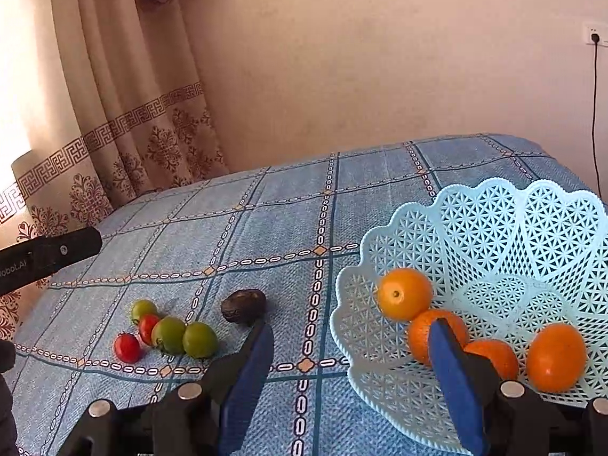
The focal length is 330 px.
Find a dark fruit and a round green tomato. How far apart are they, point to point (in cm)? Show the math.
Dark fruit: pixel (242, 307), depth ≈ 25.0 cm
Round green tomato: pixel (198, 338), depth ≈ 23.2 cm
Difference in the image plane ≈ 4.1 cm
Depth difference = 25.0 - 23.2 = 1.8 cm
Total distance = √(difference in the image plane² + depth difference²) = √(4.1² + 1.8²) = 4.5 cm
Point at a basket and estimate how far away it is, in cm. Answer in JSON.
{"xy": [509, 258], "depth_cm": 24.7}
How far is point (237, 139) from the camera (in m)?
1.173
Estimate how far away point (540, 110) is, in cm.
103.8
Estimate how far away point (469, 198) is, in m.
0.261
